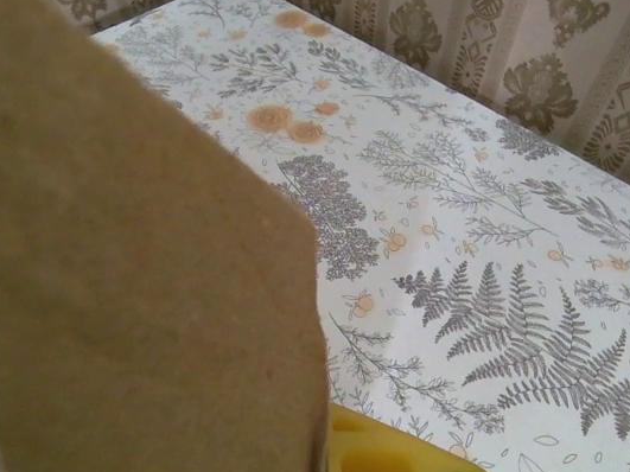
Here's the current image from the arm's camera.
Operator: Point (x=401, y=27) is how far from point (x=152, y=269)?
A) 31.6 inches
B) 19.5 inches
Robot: B
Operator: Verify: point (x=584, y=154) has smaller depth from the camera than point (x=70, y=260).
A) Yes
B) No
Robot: B
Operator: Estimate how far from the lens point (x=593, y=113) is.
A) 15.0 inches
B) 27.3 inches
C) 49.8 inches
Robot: A
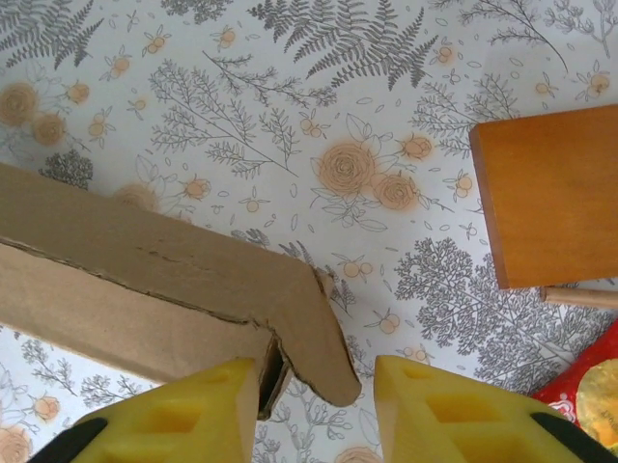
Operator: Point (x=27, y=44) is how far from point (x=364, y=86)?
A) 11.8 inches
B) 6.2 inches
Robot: A
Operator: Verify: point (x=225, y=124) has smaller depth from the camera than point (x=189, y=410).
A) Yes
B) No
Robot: B
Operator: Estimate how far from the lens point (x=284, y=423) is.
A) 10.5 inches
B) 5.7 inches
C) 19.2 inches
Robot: A
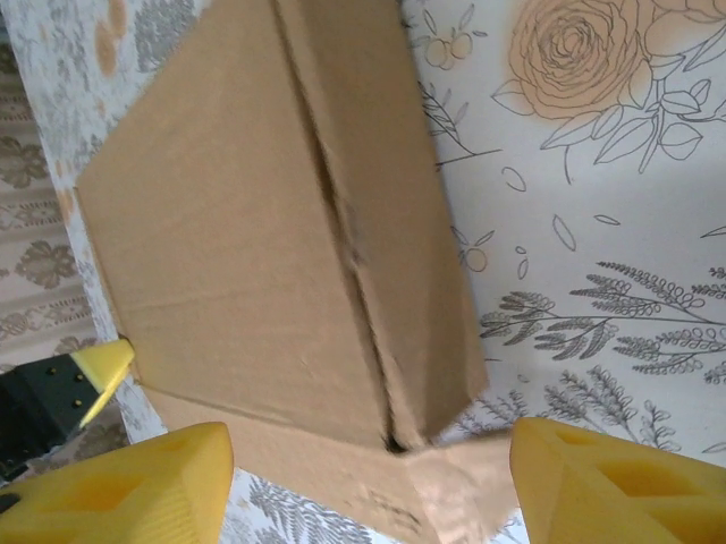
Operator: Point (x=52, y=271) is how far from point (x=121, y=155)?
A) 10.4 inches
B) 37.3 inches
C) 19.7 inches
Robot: C
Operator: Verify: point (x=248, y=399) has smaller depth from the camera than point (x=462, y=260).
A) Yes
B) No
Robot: B
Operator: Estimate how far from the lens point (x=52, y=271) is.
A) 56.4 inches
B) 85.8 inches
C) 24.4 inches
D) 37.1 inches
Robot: C
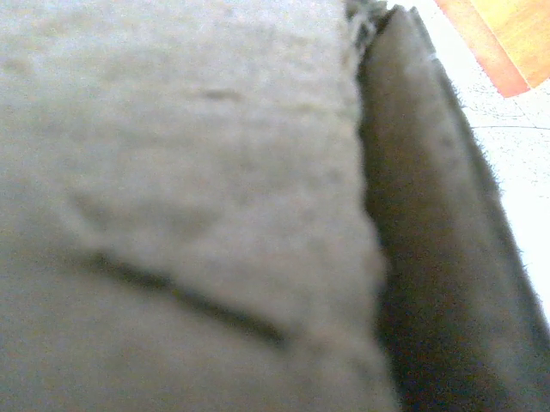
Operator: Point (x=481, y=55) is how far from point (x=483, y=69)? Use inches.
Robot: 0.3 inches
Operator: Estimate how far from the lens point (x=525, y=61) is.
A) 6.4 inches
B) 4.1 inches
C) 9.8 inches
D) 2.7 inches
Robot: A
